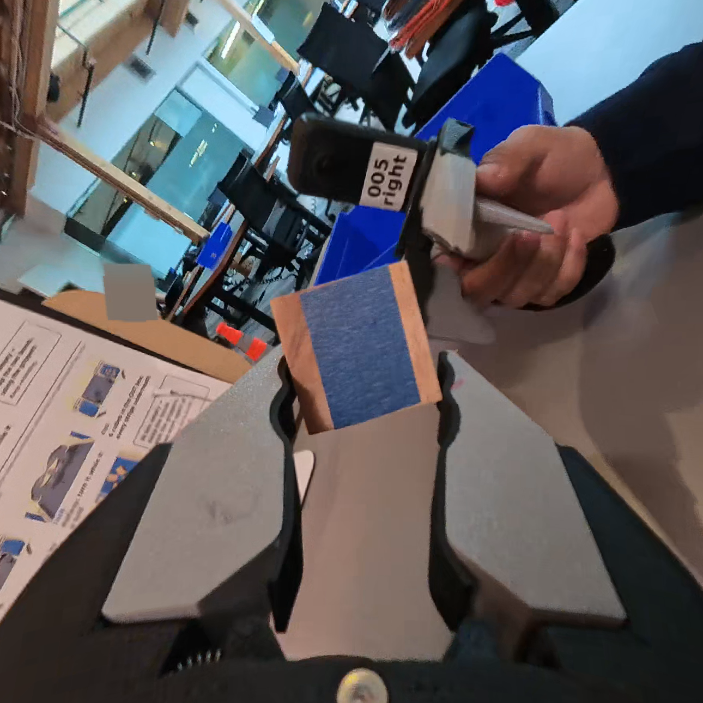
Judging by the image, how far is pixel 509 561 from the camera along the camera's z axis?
66 millimetres

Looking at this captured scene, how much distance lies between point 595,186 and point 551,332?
0.116 m

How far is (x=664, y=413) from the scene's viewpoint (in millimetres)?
246

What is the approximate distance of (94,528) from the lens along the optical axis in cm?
7.3

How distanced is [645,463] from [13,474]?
0.496m

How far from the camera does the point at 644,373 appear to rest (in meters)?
0.269

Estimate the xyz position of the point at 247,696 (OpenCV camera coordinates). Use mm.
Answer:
(-12, 39, 47)

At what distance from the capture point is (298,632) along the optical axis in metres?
0.397

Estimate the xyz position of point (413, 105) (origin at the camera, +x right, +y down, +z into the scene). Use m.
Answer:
(0.297, -1.128, 2.162)

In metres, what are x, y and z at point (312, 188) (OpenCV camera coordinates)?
(-0.024, -0.102, 0.292)

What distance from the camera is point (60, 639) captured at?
0.057 metres

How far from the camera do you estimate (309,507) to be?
0.501m

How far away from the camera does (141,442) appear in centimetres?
44.2

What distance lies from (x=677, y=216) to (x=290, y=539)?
0.370 meters

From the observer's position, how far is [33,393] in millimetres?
429
